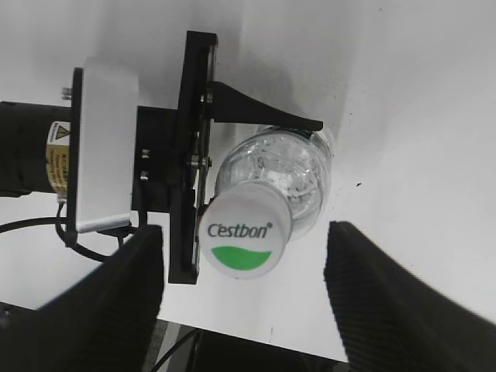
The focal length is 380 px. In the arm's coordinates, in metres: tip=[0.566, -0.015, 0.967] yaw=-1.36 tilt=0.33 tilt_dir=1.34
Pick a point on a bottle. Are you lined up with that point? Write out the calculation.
Bottle: at (287, 174)
Spot straight below the gripper: (249, 246)
Error right in the picture ≈ 0.001 m
Error up in the picture ≈ 0.007 m
Picture right, in the arm's axes = (cos(yaw), sin(yaw)) = (cos(-1.36), sin(-1.36)) = (0.209, -0.978)
Picture up, in the arm's axes = (-sin(yaw), cos(yaw)) = (0.978, 0.209)
Move = error right * picture right + error up * picture up = 0.001 * (0.209, -0.978) + 0.007 * (0.978, 0.209) = (0.007, 0.000) m
New position = tip + move = (0.566, -0.015) + (0.007, 0.000) = (0.573, -0.015) m
Distance to move = sqrt(0.007^2 + 0.000^2) = 0.007 m
Lined up (within 0.02 m)? 0.007 < 0.02, so yes
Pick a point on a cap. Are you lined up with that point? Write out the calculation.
Cap: at (241, 237)
Spot straight below the gripper: (249, 246)
Error right in the picture ≈ -0.003 m
Error up in the picture ≈ 0.003 m
Picture right, in the arm's axes = (cos(yaw), sin(yaw)) = (cos(-1.36), sin(-1.36)) = (0.209, -0.978)
Picture up, in the arm's axes = (-sin(yaw), cos(yaw)) = (0.978, 0.209)
Move = error right * picture right + error up * picture up = -0.003 * (0.209, -0.978) + 0.003 * (0.978, 0.209) = (0.002, 0.004) m
New position = tip + move = (0.566, -0.015) + (0.002, 0.004) = (0.568, -0.011) m
Distance to move = sqrt(0.002^2 + 0.004^2) = 0.004 m
Lined up (within 0.02 m)? 0.004 < 0.02, so yes
